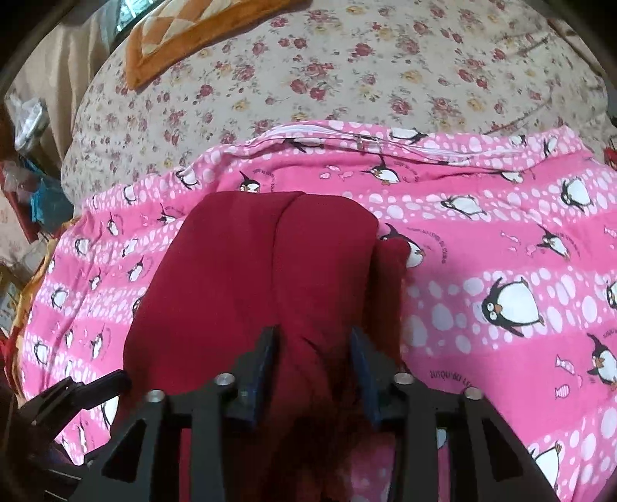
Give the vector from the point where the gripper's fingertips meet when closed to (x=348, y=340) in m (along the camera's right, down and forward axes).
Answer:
(0.017, -0.004, -0.015)

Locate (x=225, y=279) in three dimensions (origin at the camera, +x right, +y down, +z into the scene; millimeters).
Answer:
(-56, 4, 149)

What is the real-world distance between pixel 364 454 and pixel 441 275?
14.4 centimetres

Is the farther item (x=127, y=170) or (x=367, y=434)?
(x=127, y=170)

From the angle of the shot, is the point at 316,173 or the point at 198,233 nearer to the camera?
the point at 198,233

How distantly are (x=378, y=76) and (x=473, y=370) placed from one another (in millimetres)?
360

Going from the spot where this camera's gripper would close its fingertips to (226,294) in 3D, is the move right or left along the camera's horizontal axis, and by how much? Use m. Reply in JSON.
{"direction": "left", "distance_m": 0.054}

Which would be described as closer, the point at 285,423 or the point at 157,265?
the point at 285,423

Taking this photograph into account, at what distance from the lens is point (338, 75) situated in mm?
248

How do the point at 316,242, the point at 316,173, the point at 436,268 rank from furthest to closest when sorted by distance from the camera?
1. the point at 316,173
2. the point at 436,268
3. the point at 316,242

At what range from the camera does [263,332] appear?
108 mm

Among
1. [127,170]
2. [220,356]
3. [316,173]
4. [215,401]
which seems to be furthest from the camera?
[127,170]

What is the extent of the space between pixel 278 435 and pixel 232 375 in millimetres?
34

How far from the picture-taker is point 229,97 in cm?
28.6

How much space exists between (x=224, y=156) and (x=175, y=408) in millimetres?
317

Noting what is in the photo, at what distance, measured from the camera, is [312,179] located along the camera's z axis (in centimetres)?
28.9

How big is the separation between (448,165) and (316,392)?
294 millimetres

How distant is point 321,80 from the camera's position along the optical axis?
0.255 m

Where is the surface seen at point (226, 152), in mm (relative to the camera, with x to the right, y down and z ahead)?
(-115, -167, 283)

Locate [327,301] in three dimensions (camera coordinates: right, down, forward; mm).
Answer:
(9, 14, 123)

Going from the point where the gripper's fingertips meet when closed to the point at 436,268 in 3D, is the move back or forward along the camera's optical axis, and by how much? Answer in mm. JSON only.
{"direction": "forward", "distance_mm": 49}

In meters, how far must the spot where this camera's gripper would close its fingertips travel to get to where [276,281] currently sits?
0.038

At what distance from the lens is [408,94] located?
0.238 m

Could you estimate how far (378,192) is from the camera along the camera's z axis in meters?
0.262

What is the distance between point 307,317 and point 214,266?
83 mm

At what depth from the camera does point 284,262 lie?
141 millimetres

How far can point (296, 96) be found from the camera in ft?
0.888
